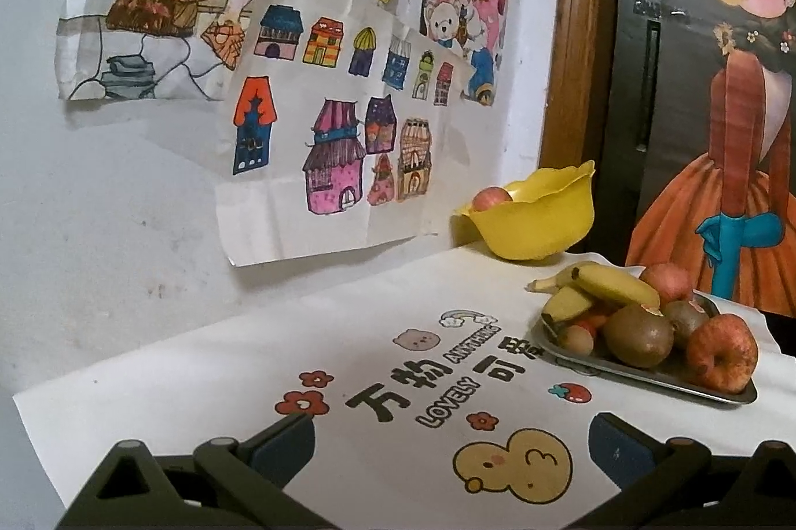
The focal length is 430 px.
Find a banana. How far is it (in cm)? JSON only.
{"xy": [607, 282], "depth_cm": 34.4}
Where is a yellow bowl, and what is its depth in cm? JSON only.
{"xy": [549, 214], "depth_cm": 52.9}
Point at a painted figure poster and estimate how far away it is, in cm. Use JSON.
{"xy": [755, 65], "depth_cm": 69.6}
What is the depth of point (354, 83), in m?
0.362
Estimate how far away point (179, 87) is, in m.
0.219
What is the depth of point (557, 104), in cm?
68.0
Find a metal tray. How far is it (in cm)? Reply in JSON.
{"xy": [542, 334], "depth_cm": 34.2}
